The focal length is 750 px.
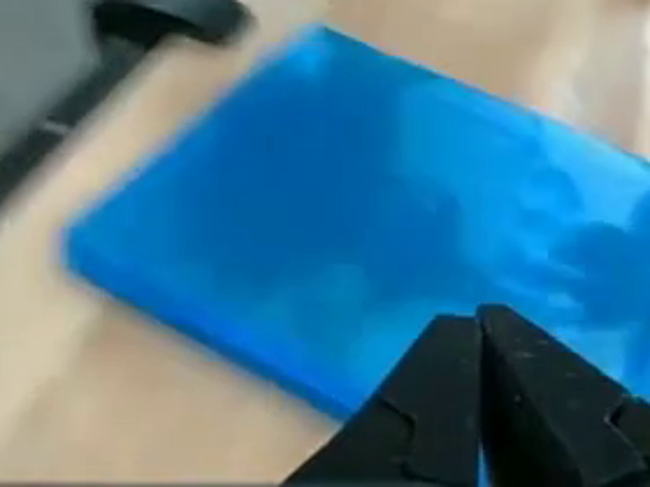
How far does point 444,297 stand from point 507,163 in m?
0.063

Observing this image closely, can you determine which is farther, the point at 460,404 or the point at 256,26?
the point at 256,26

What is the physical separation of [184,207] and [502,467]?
0.512ft

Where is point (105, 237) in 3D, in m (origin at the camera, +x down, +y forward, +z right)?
(-0.002, 0.218, -0.060)

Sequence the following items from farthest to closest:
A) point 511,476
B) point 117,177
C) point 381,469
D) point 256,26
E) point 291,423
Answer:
1. point 256,26
2. point 117,177
3. point 291,423
4. point 511,476
5. point 381,469

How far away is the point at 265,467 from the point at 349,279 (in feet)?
0.177

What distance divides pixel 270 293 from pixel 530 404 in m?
0.135

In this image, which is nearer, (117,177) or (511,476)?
(511,476)

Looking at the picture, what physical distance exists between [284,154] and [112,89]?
7.8cm

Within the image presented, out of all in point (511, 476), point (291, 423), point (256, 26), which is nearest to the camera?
point (511, 476)

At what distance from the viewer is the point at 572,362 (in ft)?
0.271

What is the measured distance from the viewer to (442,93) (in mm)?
268

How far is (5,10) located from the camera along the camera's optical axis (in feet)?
5.604

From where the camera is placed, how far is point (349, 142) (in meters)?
0.247

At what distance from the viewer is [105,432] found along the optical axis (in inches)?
7.53

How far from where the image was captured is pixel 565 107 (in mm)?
286

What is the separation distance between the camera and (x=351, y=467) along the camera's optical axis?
0.062m

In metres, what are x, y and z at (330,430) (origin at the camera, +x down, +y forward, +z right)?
(0.047, 0.193, 0.002)

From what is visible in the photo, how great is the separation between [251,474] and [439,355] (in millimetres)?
113

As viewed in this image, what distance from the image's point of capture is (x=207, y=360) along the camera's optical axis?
20.5 centimetres

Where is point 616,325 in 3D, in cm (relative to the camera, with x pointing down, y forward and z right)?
(2.3, 20.8, 8.3)

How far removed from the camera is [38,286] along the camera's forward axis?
8.62 inches
